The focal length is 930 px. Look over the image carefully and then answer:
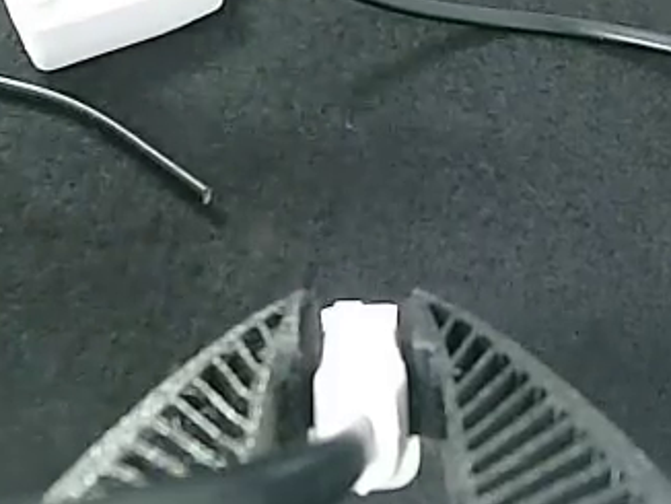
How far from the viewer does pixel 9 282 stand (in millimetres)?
215

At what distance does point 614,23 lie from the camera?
0.236 metres

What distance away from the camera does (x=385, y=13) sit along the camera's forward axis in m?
0.238

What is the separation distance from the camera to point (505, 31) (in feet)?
0.772

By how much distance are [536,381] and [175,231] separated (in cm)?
12.6

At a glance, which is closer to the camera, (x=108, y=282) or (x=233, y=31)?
(x=108, y=282)

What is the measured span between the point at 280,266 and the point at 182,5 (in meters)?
0.069

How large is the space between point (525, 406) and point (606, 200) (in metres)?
0.122

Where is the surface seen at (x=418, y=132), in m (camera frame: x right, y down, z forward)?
(0.020, -0.029, 0.226)

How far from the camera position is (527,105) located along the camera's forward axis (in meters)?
0.228

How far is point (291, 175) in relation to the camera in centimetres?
22.2

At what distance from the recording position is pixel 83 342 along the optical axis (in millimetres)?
210

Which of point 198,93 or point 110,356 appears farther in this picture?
point 198,93

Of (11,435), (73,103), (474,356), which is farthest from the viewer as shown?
(73,103)

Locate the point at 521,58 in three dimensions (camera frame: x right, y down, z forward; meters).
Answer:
(0.047, -0.049, 0.232)

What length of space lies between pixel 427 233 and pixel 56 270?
8.3 cm

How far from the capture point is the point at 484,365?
0.115 metres
